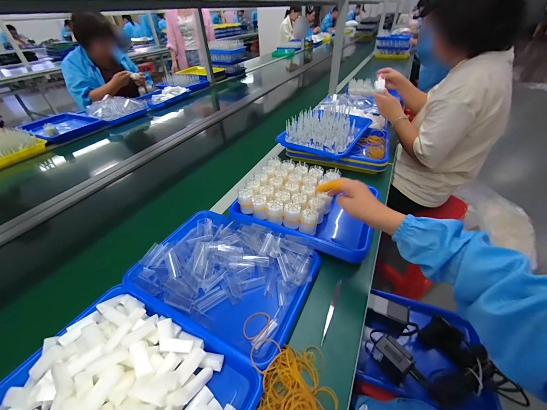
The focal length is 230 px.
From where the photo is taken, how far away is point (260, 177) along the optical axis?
61.8 centimetres

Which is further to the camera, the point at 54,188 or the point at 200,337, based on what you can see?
the point at 54,188

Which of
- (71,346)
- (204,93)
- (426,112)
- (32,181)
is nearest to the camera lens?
(71,346)

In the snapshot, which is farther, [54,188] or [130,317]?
[54,188]

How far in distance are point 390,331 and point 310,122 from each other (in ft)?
2.332

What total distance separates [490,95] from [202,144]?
188.7 centimetres

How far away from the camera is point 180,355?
1.153ft

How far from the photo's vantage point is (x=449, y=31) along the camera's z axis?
84.7 centimetres

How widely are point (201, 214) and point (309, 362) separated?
399mm

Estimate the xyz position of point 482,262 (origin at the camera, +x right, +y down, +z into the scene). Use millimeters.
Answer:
(277, 76, 312)

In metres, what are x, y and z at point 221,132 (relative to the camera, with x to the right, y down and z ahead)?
(-0.465, -0.644, 2.083)

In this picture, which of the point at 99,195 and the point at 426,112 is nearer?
the point at 426,112

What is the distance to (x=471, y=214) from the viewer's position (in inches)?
56.57

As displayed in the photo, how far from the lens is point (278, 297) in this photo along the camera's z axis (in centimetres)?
44.2

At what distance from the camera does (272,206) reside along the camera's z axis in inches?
20.71

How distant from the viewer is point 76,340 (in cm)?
36.0

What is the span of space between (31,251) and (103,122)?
734 mm

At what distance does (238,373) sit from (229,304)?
106mm

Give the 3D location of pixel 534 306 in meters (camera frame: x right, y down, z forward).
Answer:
(0.292, 0.114, 0.262)

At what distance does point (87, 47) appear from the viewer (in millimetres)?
1496

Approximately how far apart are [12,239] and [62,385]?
1.240 meters

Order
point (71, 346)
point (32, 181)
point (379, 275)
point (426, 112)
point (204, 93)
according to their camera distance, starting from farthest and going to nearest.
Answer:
1. point (204, 93)
2. point (32, 181)
3. point (379, 275)
4. point (426, 112)
5. point (71, 346)

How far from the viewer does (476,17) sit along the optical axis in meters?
0.736
